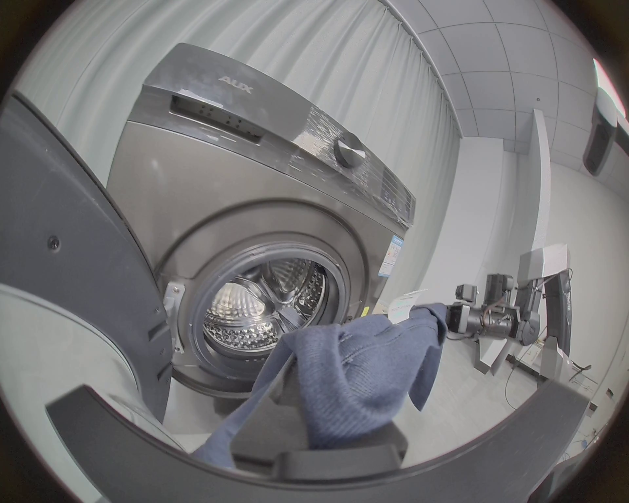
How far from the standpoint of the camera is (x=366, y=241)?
35.1 cm

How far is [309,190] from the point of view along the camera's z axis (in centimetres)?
24.3

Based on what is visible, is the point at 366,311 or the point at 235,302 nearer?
the point at 366,311

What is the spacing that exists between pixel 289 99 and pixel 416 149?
1535 mm

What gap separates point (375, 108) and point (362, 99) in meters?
0.128

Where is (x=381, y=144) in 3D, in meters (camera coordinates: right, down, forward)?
(0.447, -0.707, 0.971)

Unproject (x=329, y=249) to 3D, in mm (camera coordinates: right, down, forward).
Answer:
(28, -3, 318)

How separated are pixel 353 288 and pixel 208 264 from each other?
12.18 inches

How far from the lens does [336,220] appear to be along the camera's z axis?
0.991 ft

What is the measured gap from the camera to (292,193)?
231mm

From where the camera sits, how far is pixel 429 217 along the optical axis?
1693 millimetres

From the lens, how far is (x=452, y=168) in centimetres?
182.5

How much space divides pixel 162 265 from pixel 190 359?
17.9 centimetres

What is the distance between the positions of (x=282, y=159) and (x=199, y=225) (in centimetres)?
13.5

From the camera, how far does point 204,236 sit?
7.73 inches

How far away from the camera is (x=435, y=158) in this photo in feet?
4.784

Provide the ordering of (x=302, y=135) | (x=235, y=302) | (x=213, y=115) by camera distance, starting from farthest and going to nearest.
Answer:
(x=235, y=302)
(x=302, y=135)
(x=213, y=115)

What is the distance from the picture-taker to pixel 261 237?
241mm

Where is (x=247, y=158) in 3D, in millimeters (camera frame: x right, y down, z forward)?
(-81, -114, 184)

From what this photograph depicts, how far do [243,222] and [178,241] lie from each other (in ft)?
0.292

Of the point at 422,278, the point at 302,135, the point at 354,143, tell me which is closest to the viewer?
the point at 302,135

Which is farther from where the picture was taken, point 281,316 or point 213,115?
point 281,316

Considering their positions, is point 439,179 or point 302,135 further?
point 439,179
